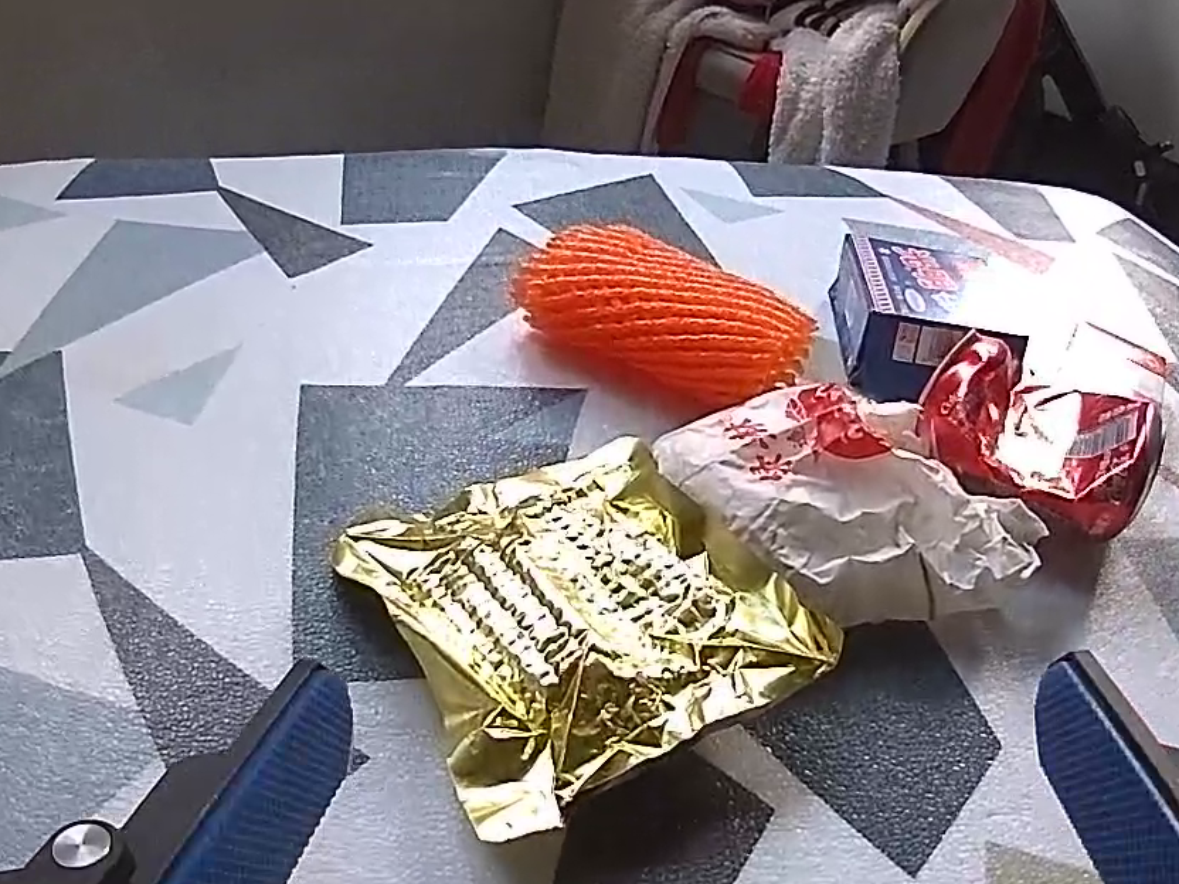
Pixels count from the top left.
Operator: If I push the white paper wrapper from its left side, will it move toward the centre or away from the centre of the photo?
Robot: away from the centre
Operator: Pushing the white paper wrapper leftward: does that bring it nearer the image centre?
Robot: yes
